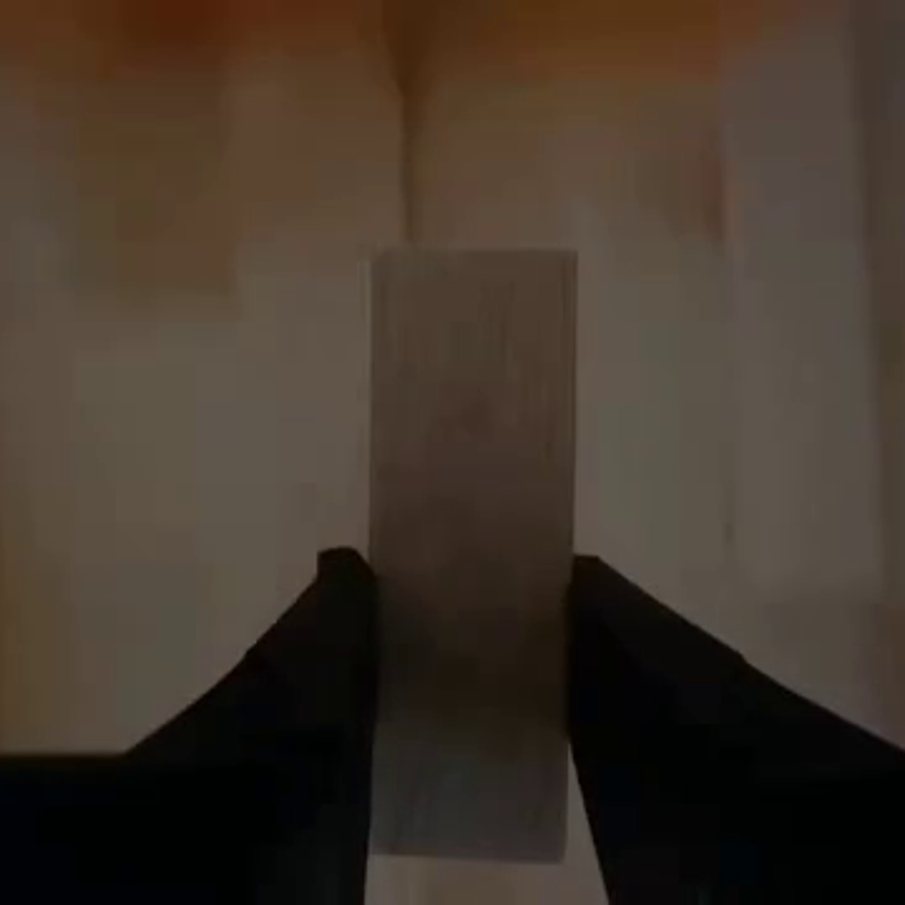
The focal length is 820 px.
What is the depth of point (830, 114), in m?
0.235
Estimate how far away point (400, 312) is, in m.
0.111
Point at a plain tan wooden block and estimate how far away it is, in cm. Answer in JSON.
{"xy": [473, 431], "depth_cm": 10.9}
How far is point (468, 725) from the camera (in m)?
0.109
